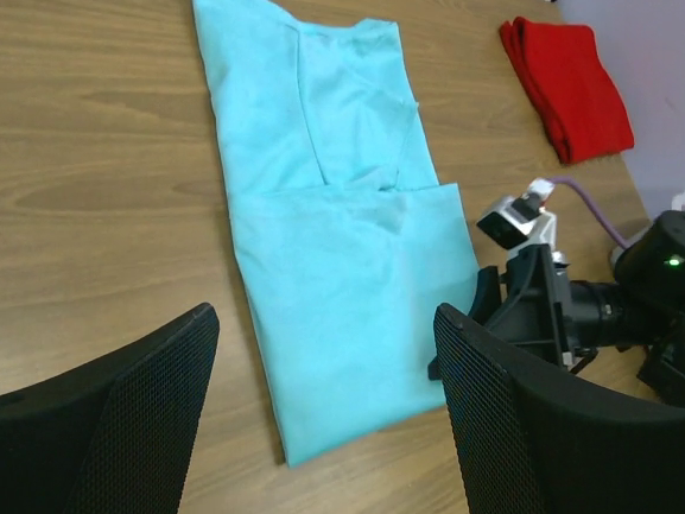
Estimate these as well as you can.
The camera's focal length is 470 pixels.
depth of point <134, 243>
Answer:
about 30.9 centimeters
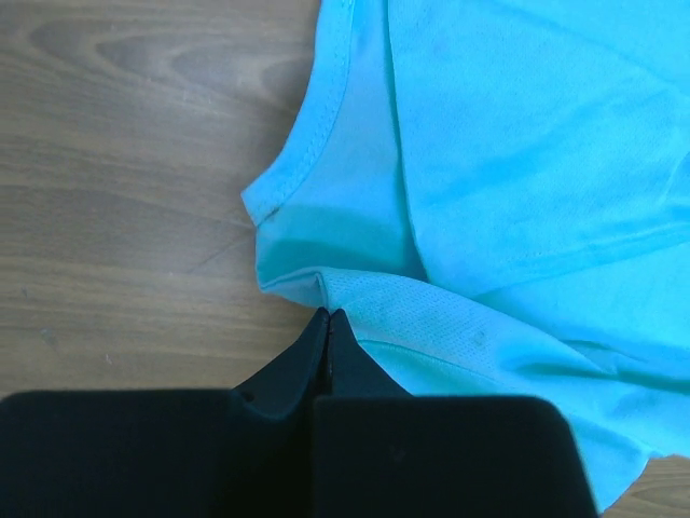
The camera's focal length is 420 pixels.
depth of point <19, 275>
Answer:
about 18.8 centimeters
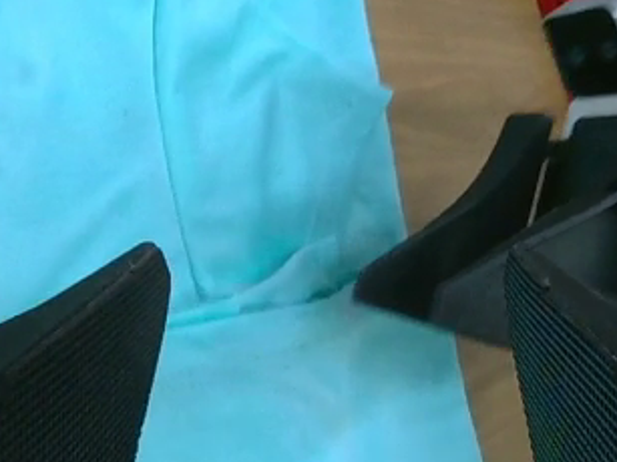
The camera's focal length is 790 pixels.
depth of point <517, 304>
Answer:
about 14.1 centimeters
